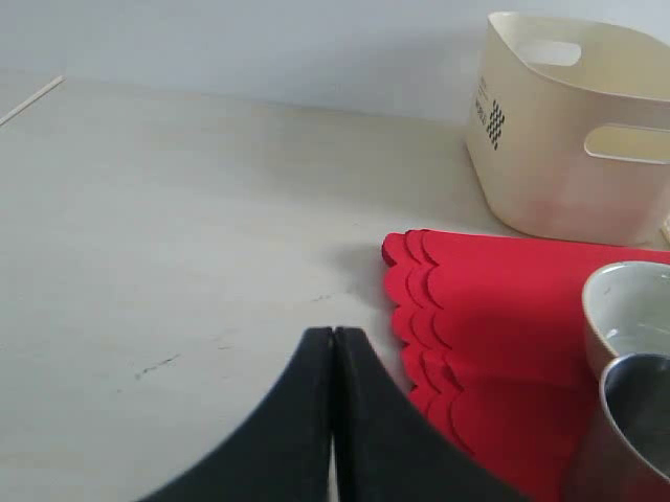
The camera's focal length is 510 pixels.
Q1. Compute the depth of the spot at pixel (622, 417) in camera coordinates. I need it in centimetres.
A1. about 26.2 cm

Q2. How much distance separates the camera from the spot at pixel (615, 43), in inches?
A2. about 22.6 in

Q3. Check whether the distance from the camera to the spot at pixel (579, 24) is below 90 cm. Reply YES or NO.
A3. YES

